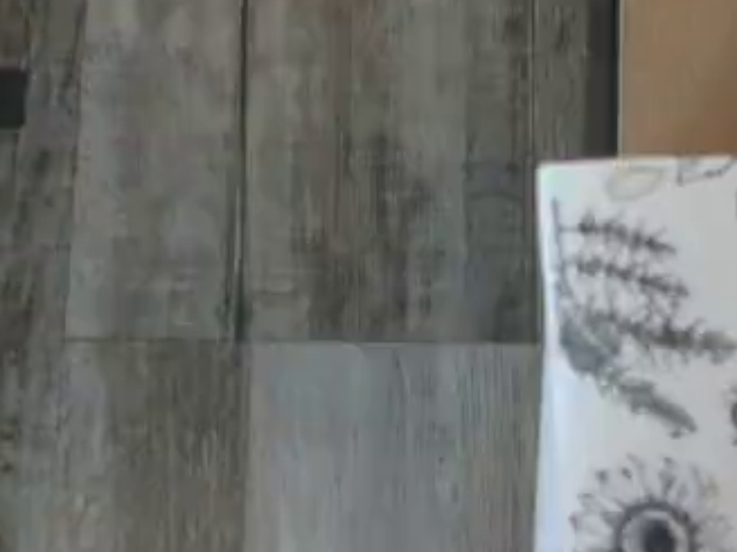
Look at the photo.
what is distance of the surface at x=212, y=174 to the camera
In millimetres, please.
407 mm
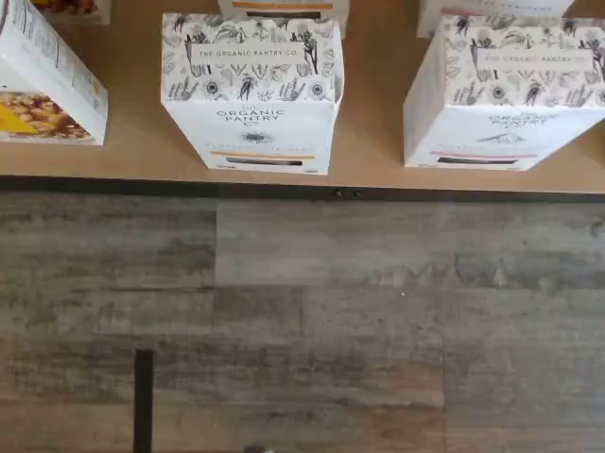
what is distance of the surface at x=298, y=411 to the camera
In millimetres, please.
602 mm
